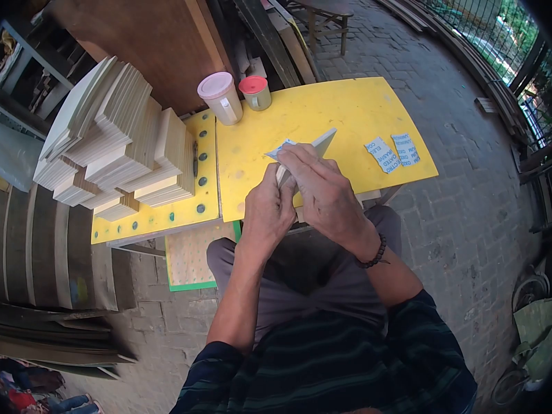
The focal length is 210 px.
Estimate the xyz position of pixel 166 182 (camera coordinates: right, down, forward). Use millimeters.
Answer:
(-275, -62, 481)

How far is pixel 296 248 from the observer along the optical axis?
1.051 meters

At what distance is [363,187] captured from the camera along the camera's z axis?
48.5cm

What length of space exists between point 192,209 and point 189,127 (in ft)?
0.968

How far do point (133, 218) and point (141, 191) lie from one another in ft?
0.495

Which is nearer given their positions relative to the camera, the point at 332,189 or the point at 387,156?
the point at 332,189

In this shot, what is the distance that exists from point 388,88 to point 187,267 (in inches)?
41.90

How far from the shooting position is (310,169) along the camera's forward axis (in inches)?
10.08

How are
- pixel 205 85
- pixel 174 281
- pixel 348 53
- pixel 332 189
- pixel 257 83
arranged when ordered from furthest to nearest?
pixel 348 53 → pixel 174 281 → pixel 257 83 → pixel 205 85 → pixel 332 189

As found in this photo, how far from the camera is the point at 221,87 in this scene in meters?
0.469

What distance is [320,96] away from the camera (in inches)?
23.02

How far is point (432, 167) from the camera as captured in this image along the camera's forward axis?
45.9cm

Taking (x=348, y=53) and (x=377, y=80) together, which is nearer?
(x=377, y=80)

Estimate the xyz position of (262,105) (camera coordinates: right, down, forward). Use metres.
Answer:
(-0.037, -0.297, 0.570)

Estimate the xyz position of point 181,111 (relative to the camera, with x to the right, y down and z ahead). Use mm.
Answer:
(-302, -309, 589)

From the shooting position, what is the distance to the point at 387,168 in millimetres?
484

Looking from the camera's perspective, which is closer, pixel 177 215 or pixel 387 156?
pixel 387 156

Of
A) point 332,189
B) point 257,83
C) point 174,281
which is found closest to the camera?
point 332,189

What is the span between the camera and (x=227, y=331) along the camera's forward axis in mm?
294

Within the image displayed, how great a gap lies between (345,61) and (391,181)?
1.382 m

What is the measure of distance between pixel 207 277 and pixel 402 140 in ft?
2.879

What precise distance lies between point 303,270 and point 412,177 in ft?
2.229

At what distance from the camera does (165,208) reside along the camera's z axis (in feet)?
1.851
